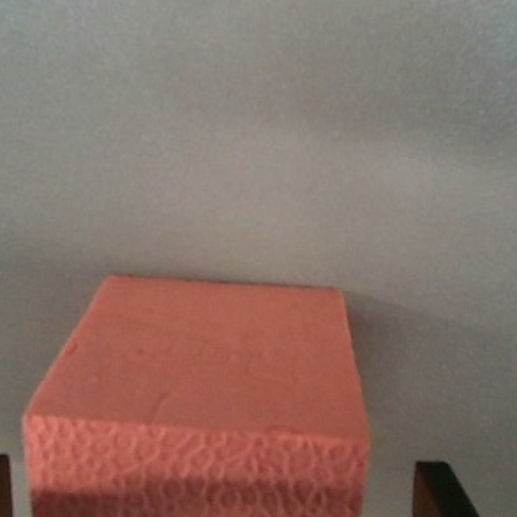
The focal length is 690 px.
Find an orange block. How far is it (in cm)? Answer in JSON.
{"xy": [198, 427], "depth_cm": 11.6}
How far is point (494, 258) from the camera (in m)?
0.167
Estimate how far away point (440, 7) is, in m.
0.147
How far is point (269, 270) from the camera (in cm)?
17.2
